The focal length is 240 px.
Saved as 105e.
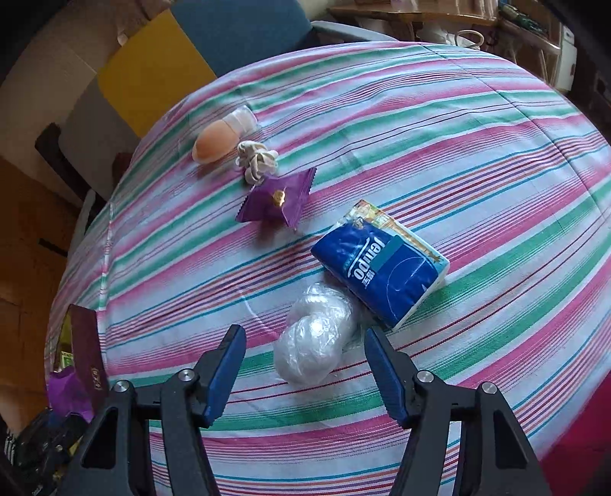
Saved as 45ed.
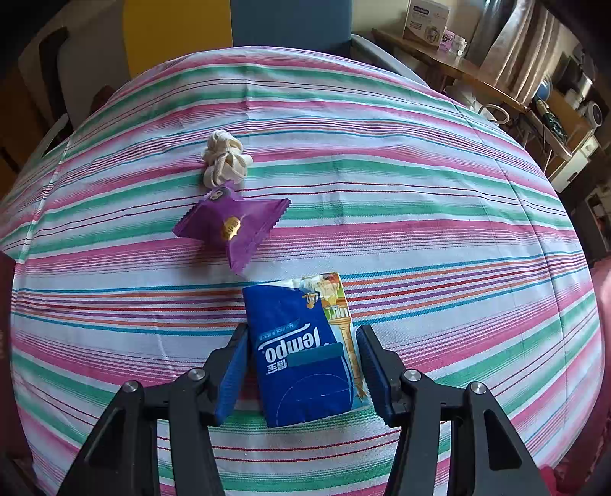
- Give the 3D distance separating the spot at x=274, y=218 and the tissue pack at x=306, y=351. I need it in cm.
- The real-world distance between the spot at x=274, y=218 and the tissue pack at x=306, y=351 is approximately 8.2 centimetres.
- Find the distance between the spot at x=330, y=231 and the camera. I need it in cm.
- The spot at x=330, y=231 is at a depth of 16.1 centimetres.
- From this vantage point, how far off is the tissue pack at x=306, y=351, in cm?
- The tissue pack at x=306, y=351 lies at roughly 9.9 centimetres from the camera.
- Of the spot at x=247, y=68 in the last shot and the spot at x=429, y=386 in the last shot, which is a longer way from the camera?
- Of the spot at x=247, y=68 in the last shot and the spot at x=429, y=386 in the last shot, the camera is farther from the spot at x=247, y=68 in the last shot.
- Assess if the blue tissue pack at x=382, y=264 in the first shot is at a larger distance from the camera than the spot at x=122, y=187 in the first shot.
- No
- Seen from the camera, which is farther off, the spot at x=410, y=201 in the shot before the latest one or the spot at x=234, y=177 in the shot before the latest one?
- Of the spot at x=410, y=201 in the shot before the latest one and the spot at x=234, y=177 in the shot before the latest one, the one with the larger depth is the spot at x=234, y=177 in the shot before the latest one.
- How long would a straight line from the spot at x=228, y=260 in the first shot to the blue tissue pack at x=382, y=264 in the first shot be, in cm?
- The direct distance between the spot at x=228, y=260 in the first shot and the blue tissue pack at x=382, y=264 in the first shot works out to 13.6 centimetres.
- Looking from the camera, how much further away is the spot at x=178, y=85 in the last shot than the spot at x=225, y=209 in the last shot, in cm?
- The range offset of the spot at x=178, y=85 in the last shot beyond the spot at x=225, y=209 in the last shot is 7.2 centimetres.
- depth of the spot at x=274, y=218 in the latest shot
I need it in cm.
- The distance from the camera to the spot at x=274, y=218 in the latest shot is 14.2 centimetres.
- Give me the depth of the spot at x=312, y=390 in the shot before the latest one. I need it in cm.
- The depth of the spot at x=312, y=390 in the shot before the latest one is 14.1 centimetres.
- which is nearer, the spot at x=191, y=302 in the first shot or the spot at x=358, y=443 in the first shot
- Looking at the spot at x=191, y=302 in the first shot and the spot at x=358, y=443 in the first shot, what sits nearer the lens is the spot at x=358, y=443 in the first shot.
